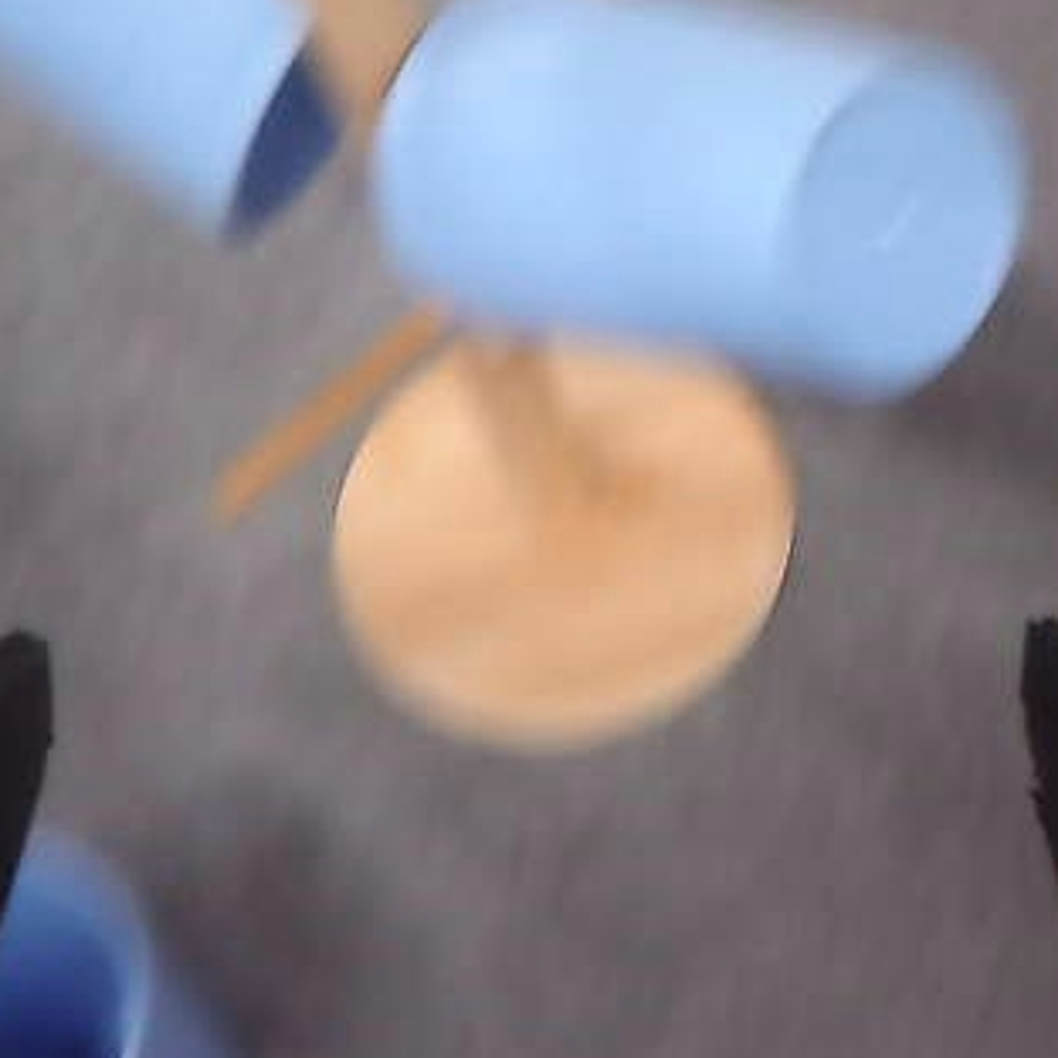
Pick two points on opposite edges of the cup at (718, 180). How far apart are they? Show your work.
Physical span ~ 12.4 cm
Edges: (385, 115), (1018, 239)
Span in the image = sqrt((1018 - 385)**2 + (239 - 115)**2) = 645 px
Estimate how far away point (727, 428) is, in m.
0.502
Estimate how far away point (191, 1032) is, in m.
0.382
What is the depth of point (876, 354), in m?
0.253
